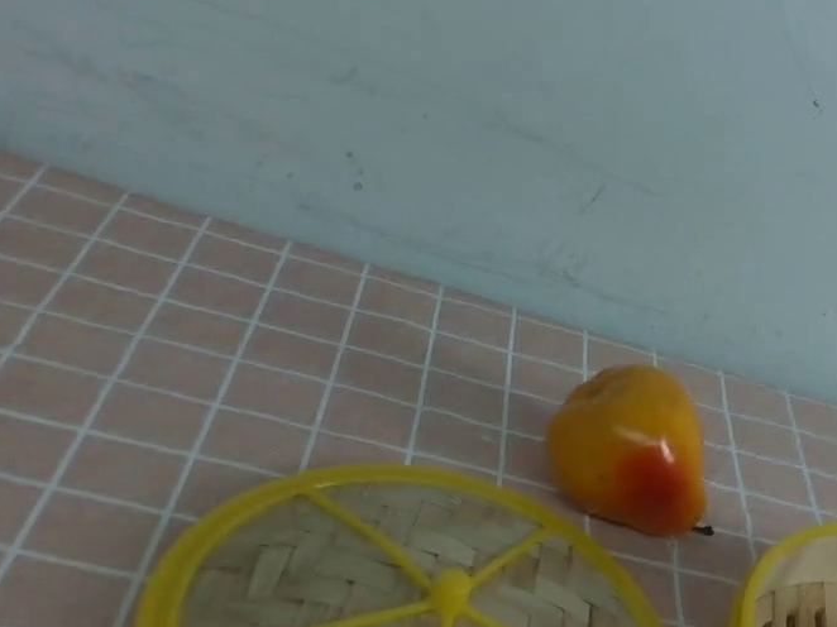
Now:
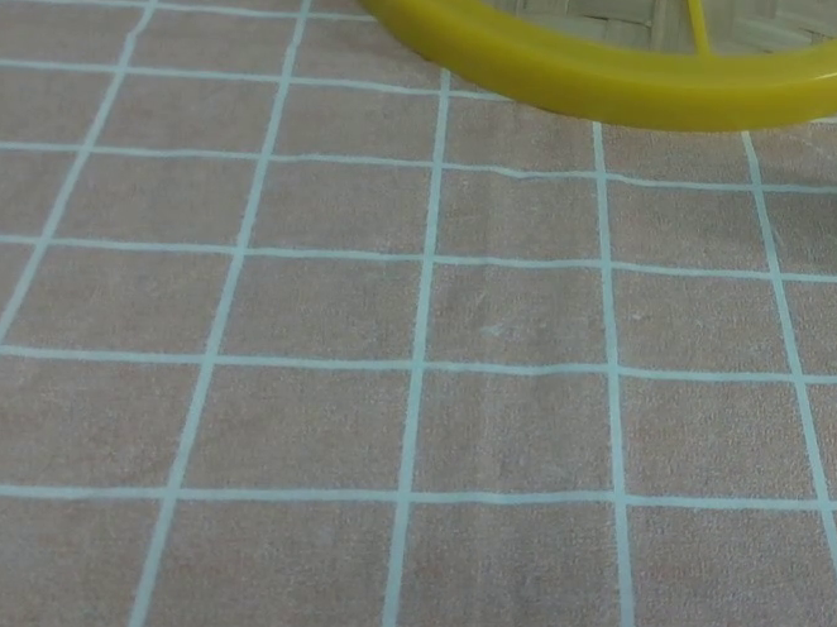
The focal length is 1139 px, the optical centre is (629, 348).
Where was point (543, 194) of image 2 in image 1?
out of view
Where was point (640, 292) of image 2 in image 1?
out of view
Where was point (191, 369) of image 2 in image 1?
out of view
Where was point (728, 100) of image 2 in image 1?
out of view
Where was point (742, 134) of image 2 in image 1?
out of view
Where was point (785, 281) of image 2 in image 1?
out of view
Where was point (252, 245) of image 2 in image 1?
out of view
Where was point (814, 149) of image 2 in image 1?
out of view
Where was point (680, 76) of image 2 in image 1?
out of view
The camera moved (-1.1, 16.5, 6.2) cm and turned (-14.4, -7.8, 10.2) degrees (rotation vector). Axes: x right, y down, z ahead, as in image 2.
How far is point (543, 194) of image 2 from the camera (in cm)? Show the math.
Same point in image 1: out of view, so can't triangulate
Depth by eye: about 33.1 cm
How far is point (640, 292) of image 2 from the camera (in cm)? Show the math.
Same point in image 1: out of view, so can't triangulate
Depth by eye: about 30.7 cm
